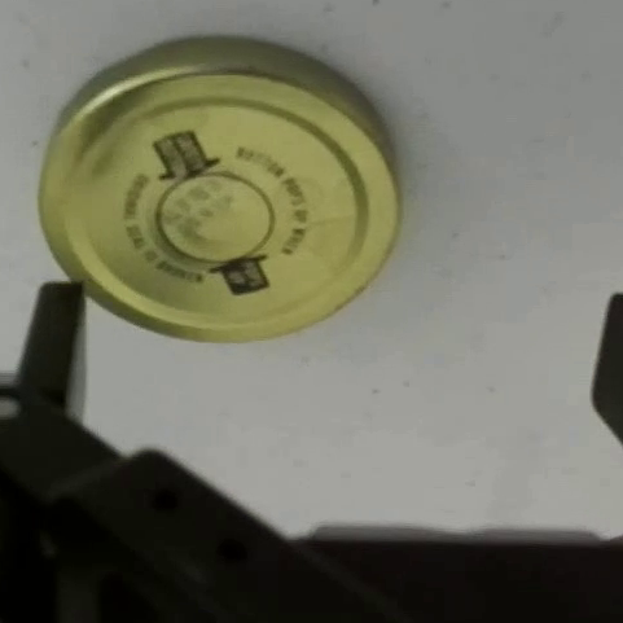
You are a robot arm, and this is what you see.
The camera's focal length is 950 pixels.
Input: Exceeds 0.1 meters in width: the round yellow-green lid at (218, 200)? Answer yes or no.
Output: no
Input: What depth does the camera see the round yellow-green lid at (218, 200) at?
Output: Depth: 173 millimeters.
